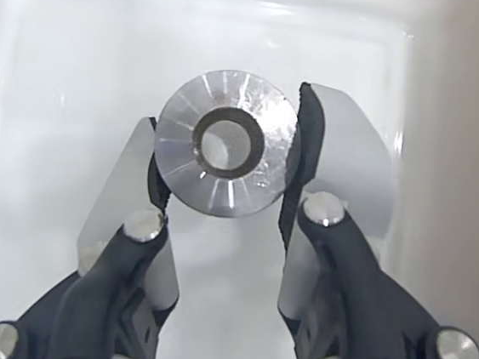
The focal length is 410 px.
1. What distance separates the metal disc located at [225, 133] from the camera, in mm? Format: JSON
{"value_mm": 109}
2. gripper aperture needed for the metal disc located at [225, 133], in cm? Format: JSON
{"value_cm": 3.5}
